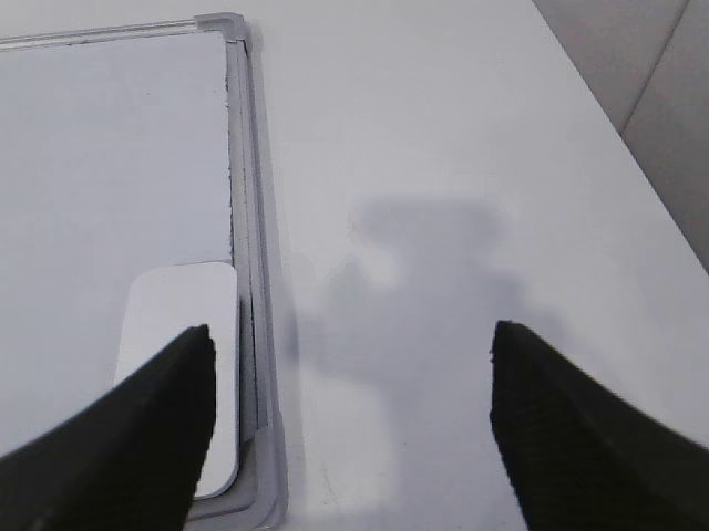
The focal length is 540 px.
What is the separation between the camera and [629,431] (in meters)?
0.077

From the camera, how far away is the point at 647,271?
14.14 inches

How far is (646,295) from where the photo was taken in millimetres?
348

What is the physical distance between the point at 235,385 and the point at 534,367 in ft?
0.677

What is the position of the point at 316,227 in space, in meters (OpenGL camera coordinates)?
(-0.029, 0.013, -0.379)

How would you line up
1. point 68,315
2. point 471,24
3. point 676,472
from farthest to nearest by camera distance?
point 471,24
point 68,315
point 676,472

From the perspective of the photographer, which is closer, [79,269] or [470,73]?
[79,269]

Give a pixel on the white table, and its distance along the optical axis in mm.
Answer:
[465,166], 415 mm

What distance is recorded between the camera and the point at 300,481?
0.281m

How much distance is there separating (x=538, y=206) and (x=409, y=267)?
110 millimetres

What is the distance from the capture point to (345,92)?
1.529 ft

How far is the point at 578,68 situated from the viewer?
53.9 cm

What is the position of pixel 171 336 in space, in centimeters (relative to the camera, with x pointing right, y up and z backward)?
(-9.6, -4.7, -28.1)

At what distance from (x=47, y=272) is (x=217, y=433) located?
0.574 feet

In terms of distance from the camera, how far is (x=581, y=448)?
79 millimetres

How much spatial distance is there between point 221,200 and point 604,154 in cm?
29.2

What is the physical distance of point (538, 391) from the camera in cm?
9.3
